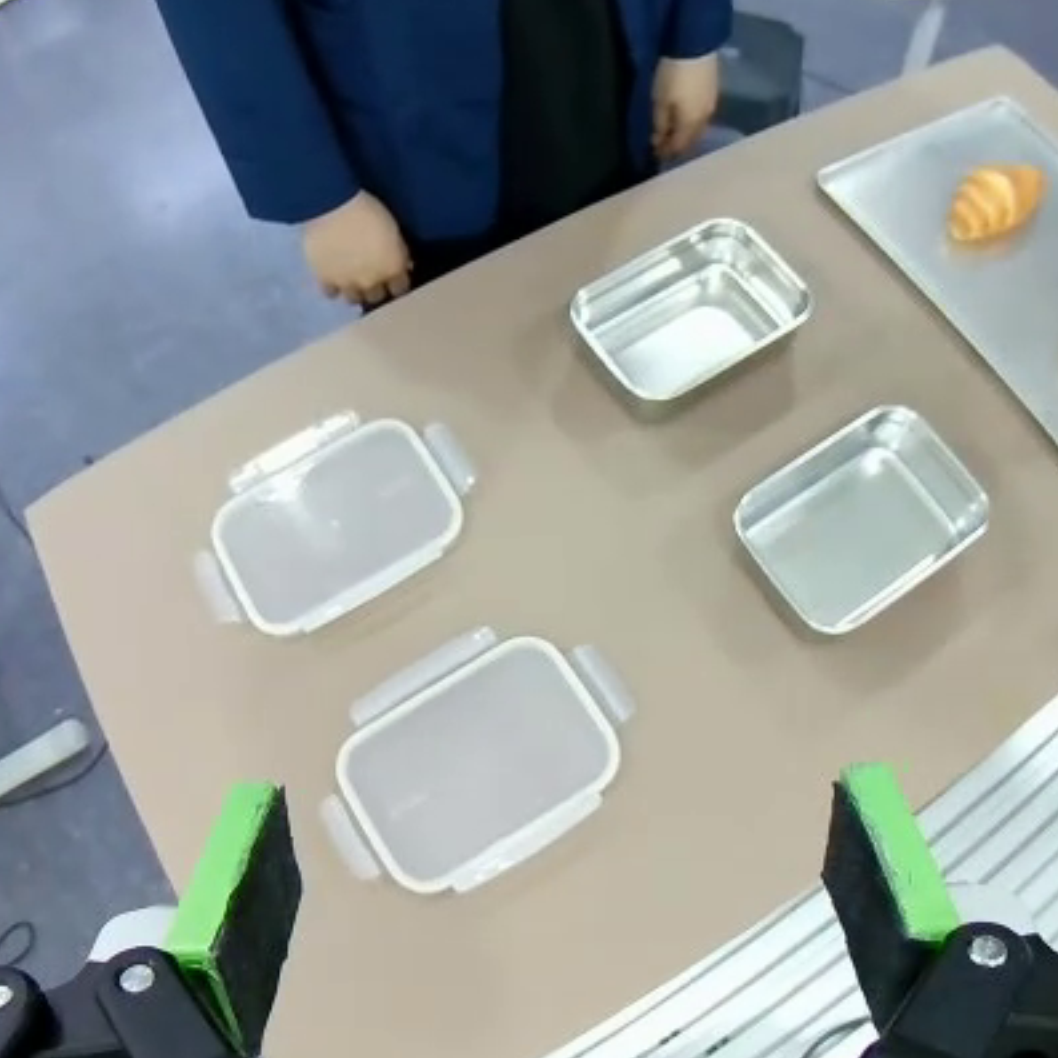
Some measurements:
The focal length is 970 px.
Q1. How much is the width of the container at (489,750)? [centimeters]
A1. 16.2

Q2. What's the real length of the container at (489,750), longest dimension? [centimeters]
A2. 23.8

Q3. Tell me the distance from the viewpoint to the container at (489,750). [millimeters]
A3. 685

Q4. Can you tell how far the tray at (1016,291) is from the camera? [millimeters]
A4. 845

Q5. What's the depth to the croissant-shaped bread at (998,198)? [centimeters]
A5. 83.7

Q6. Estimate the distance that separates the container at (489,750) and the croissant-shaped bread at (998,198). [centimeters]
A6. 69.4

